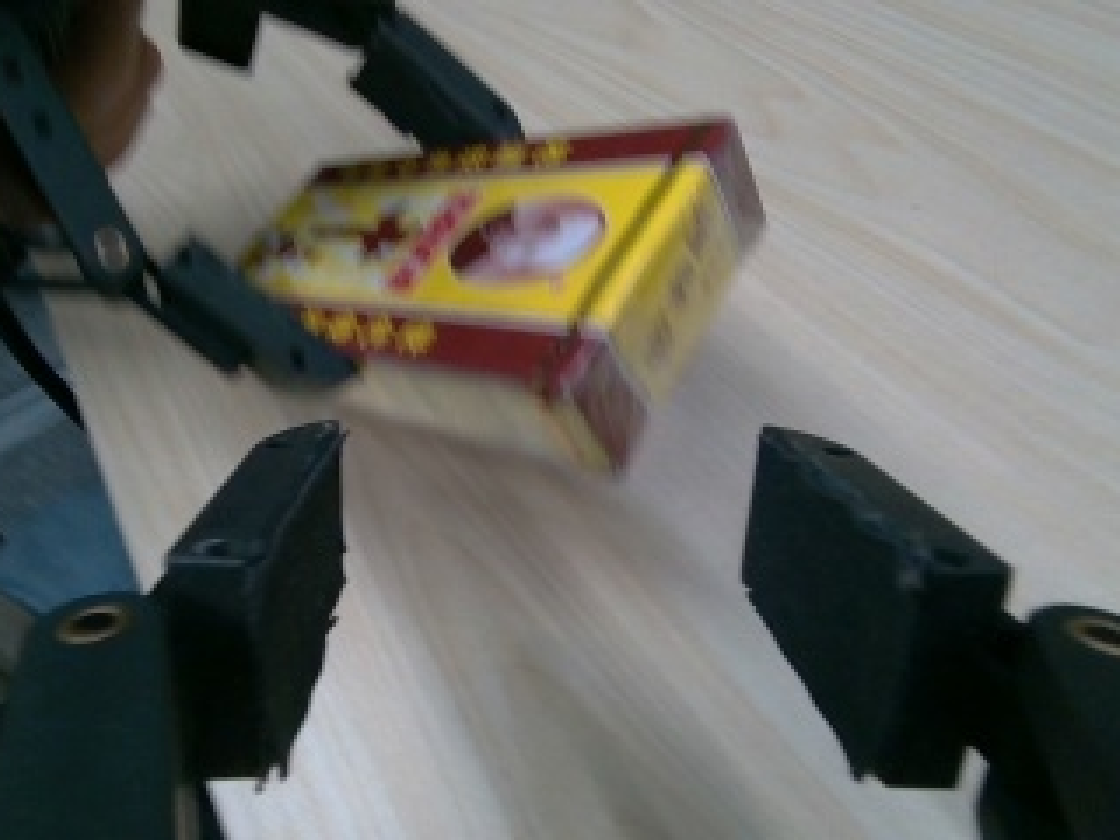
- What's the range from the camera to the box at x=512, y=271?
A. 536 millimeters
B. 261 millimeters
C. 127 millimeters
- C.
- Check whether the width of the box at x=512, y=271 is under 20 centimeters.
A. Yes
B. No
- A.
